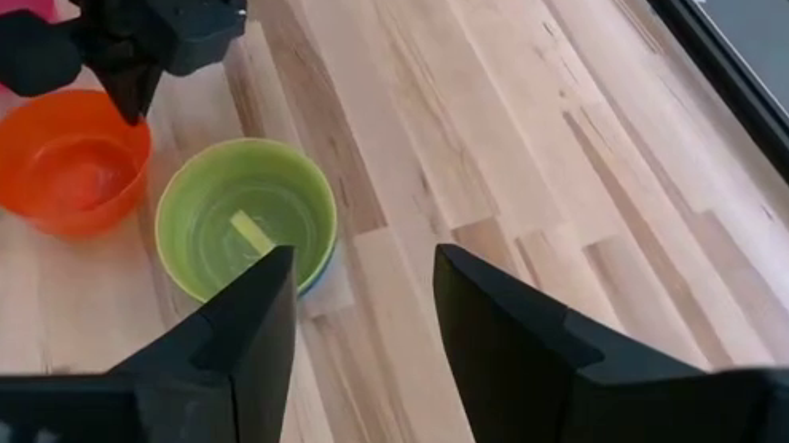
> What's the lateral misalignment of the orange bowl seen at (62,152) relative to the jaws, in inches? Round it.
9 in left
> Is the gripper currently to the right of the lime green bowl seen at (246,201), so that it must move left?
yes
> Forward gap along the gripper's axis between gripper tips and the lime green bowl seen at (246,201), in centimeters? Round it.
27 cm
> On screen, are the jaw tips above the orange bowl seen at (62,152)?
no
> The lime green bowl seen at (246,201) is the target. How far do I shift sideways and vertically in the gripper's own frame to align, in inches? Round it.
3 in left and 4 in down
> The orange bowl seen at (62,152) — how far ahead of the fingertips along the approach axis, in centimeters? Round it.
32 cm
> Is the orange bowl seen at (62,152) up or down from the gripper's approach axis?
down
